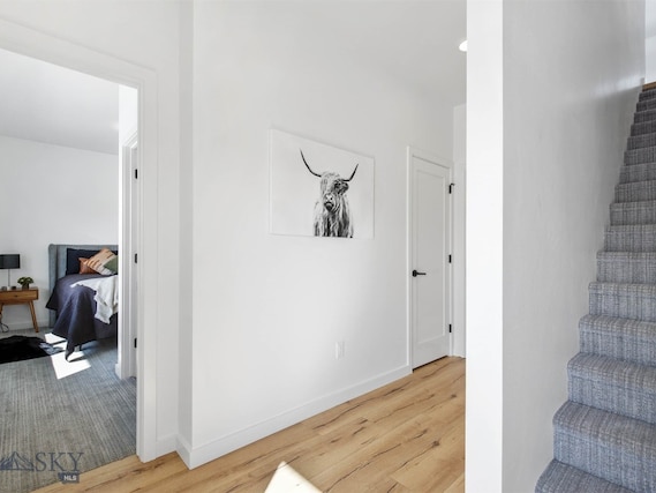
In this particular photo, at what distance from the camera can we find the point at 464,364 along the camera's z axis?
3.45 metres

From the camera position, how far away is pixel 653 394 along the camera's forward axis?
129 cm

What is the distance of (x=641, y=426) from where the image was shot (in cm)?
128

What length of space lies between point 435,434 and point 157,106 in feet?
8.28

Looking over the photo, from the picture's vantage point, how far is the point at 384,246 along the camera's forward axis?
9.70 ft

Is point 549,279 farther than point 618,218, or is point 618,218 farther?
point 618,218

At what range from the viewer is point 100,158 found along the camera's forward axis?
17.6 ft

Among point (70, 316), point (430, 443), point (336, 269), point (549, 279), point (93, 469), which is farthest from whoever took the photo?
point (70, 316)

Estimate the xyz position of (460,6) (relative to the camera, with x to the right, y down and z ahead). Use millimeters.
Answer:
(823, -1497, 2141)

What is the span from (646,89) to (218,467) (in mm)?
4745

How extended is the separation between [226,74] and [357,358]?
220 cm

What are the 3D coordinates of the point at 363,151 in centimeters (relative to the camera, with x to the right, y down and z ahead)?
(28, -77, 275)

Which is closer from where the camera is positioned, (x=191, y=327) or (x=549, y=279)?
(x=549, y=279)

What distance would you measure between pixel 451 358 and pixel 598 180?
2352mm

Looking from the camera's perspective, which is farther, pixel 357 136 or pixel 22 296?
pixel 22 296

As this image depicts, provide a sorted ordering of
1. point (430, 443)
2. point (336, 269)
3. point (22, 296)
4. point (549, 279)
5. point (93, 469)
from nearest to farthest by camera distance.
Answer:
point (549, 279), point (93, 469), point (430, 443), point (336, 269), point (22, 296)

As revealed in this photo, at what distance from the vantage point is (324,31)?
2.37 metres

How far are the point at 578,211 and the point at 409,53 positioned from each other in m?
1.80

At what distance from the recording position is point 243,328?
78.1 inches

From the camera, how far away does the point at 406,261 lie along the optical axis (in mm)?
3172

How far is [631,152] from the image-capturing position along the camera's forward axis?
7.90 feet

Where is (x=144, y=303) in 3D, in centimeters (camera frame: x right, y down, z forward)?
(-100, 31, 179)

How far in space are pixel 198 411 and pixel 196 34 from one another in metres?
2.03
